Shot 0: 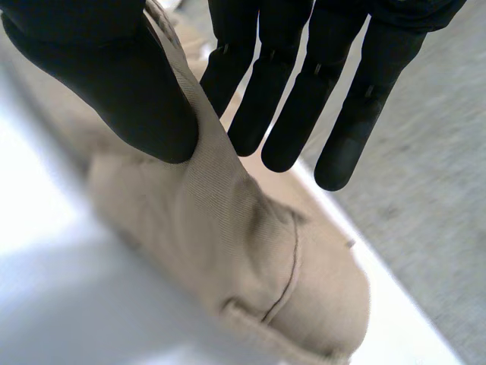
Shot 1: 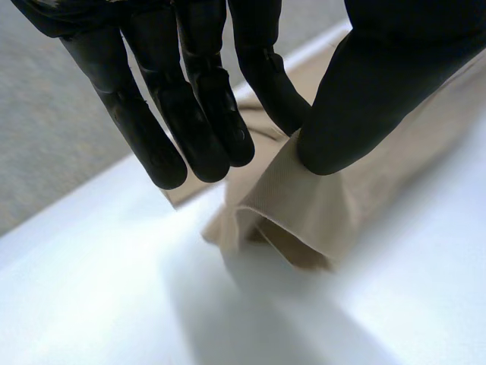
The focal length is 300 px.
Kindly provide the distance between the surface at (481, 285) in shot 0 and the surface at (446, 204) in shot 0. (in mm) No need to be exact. 142 mm
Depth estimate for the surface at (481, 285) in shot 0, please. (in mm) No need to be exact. 496 mm
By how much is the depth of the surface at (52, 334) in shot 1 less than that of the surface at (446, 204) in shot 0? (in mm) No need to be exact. 231 mm
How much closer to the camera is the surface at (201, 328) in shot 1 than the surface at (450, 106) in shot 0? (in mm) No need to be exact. 287 mm
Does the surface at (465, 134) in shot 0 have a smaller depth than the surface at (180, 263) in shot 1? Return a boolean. false
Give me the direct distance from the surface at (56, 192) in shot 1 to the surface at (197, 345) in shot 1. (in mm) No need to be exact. 535 mm
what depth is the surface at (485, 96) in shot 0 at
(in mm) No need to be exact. 491 mm
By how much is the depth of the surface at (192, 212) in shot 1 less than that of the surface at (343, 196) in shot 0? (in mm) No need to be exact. 270 mm
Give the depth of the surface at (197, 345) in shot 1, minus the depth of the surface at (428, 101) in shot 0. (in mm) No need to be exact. -318 mm
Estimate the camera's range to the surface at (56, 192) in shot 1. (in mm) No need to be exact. 610 mm
